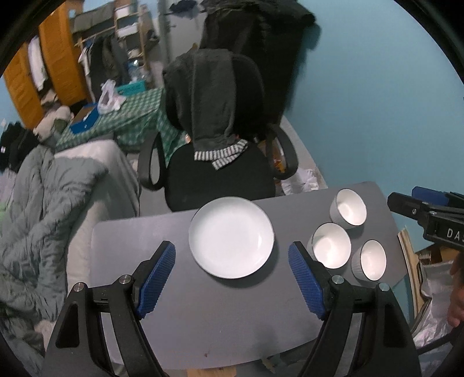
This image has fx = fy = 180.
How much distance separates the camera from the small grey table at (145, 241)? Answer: 38.4 cm
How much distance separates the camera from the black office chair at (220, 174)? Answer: 77.6 cm
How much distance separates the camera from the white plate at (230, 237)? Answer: 39.1 cm
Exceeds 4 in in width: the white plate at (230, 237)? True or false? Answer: True
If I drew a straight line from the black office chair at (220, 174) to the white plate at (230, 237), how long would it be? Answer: 43.0 cm
